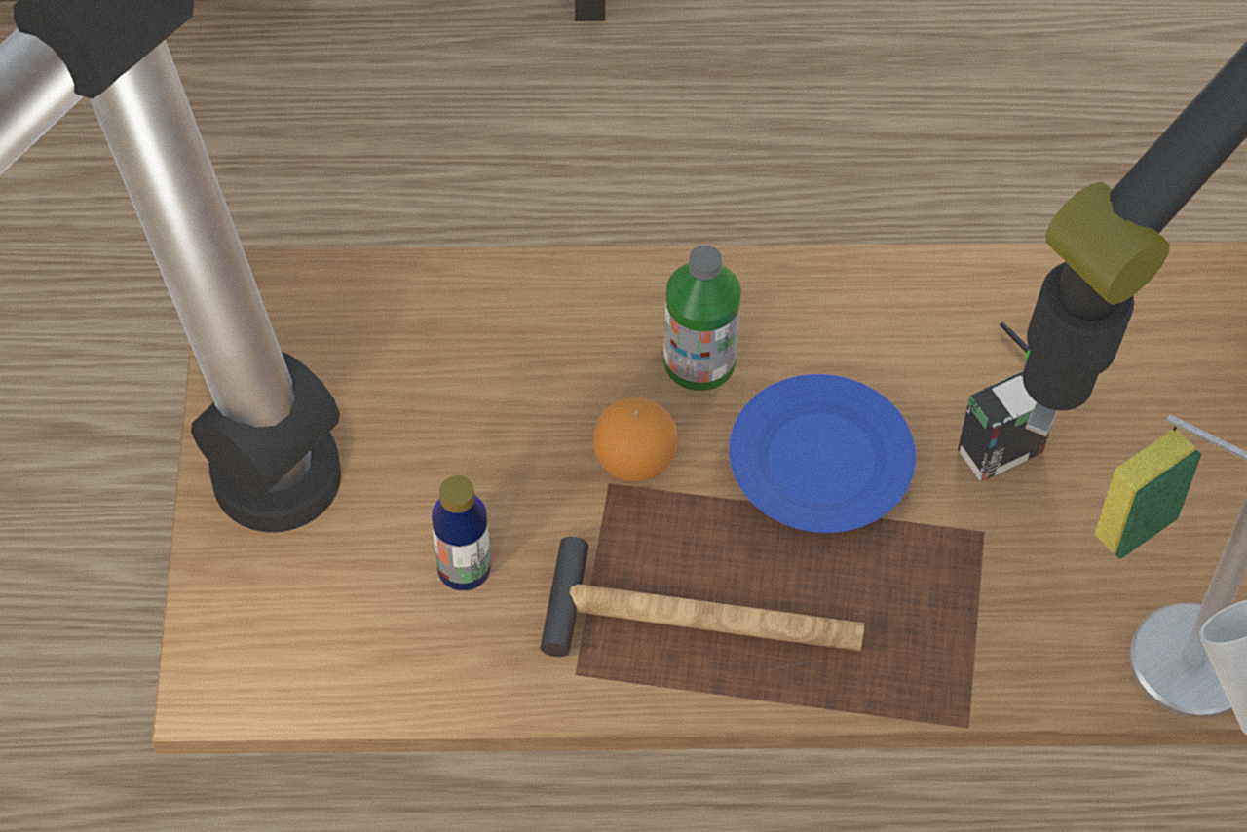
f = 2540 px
depth separation the sponge at x=1147, y=493 to the point at x=1054, y=564: 0.35 meters
range to the box at x=998, y=428: 2.30 meters
nearest to cam (the plate at x=822, y=453|the point at x=132, y=747): The plate at x=822, y=453
